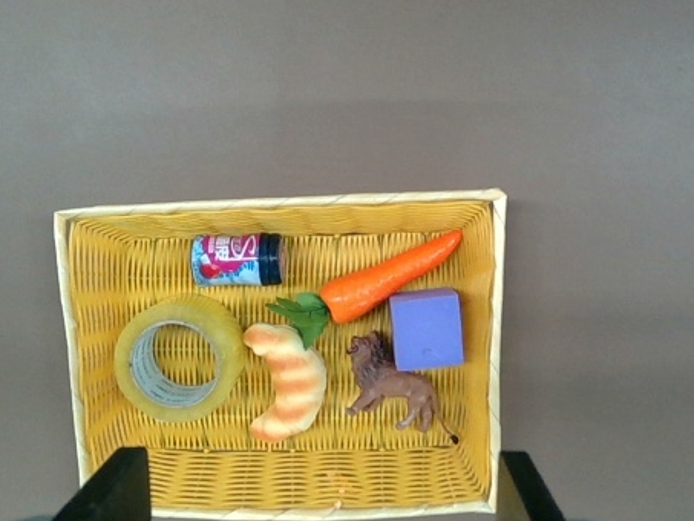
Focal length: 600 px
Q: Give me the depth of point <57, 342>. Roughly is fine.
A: 60 centimetres.
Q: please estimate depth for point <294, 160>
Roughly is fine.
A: 56 centimetres.
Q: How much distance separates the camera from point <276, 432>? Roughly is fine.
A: 57 centimetres.
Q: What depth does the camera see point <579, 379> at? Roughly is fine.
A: 58 centimetres.
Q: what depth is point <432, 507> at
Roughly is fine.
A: 53 centimetres.
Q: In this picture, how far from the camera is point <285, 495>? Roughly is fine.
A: 56 centimetres.
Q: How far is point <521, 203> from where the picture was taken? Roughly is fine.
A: 56 centimetres.
